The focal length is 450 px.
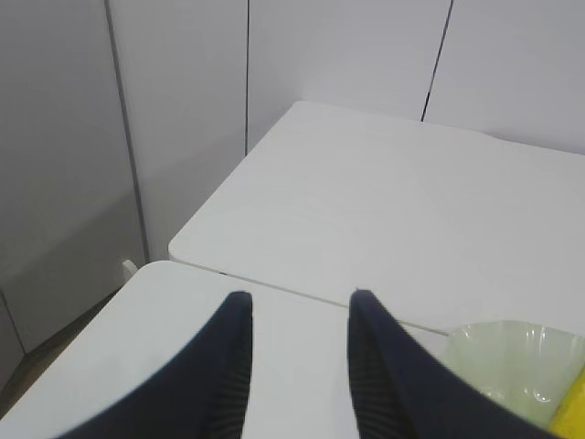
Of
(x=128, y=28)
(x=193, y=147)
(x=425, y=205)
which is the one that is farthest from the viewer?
(x=193, y=147)

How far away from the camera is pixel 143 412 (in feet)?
0.218

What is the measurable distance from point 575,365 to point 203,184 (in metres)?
0.959

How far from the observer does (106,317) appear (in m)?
0.449

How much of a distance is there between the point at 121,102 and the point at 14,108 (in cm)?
27.5

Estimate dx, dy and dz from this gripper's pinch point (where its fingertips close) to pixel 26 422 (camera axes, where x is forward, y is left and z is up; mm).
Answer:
(234, 210, -135)

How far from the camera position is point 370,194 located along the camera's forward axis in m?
0.688

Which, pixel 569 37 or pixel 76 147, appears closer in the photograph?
pixel 569 37

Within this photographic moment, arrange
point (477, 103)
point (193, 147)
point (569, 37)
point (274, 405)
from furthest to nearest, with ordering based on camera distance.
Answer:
point (193, 147), point (477, 103), point (569, 37), point (274, 405)

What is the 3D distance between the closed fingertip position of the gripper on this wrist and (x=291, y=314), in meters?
0.363

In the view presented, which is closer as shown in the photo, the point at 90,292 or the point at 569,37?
the point at 569,37

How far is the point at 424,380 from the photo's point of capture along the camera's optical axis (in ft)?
0.254

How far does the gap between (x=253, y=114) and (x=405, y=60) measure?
35.7 centimetres

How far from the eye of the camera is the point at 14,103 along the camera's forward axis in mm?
871

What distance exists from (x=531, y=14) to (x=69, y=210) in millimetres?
1050

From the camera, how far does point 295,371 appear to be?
414 mm

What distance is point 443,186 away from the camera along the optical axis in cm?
72.8

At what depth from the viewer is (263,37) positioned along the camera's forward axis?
3.079 ft

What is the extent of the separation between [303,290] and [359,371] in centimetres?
40.2

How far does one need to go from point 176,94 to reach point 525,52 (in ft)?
2.430

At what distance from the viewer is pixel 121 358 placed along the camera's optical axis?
41.0 cm

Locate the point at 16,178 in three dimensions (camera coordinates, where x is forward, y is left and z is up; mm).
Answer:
(929, 565, 53)

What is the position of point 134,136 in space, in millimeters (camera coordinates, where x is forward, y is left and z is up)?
(1179, 413, 177)

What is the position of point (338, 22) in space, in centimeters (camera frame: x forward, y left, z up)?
(88.2, -8.9, 35.5)

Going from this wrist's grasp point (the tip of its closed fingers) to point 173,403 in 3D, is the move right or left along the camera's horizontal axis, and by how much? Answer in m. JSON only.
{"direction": "left", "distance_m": 0.021}

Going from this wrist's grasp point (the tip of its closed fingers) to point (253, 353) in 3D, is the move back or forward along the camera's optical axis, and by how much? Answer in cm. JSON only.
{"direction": "forward", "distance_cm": 30.8}
